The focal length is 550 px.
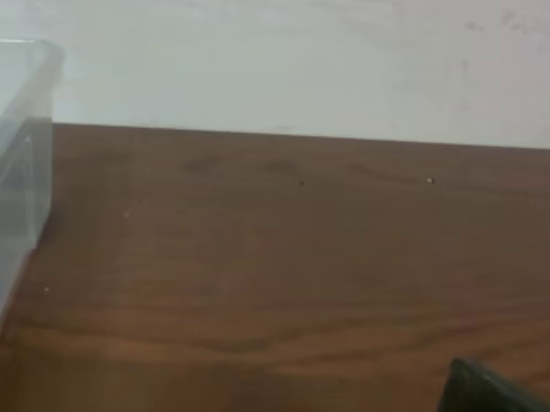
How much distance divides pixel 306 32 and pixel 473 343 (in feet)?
1.14

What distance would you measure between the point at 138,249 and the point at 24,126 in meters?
0.16

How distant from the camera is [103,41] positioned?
0.55 metres

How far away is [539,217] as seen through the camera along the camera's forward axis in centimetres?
53.0

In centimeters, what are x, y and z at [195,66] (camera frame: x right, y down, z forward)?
(-8.6, -15.0, 58.1)

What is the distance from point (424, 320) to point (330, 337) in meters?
0.07

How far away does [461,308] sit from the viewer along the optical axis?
40.1cm

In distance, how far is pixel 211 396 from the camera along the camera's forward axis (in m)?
0.30

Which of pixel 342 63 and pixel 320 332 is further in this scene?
pixel 342 63

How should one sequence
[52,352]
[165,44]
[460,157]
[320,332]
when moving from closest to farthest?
[52,352] < [320,332] < [165,44] < [460,157]

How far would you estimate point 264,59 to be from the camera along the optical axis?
0.59 metres

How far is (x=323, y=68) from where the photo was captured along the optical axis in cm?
60.0

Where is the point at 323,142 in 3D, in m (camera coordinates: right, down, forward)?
(0.051, -0.071, 0.623)

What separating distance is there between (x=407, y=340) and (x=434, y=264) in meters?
0.10

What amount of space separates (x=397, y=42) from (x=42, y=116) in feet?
1.29

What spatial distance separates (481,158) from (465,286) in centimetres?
24.3

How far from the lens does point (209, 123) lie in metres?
0.62

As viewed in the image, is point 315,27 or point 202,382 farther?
point 315,27

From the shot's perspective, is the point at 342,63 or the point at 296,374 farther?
the point at 342,63

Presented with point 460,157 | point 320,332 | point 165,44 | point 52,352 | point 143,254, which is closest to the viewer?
point 52,352

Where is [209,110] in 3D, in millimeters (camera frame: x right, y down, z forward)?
(-75, -108, 610)

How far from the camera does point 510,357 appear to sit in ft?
1.20

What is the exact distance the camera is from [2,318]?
1.060 feet
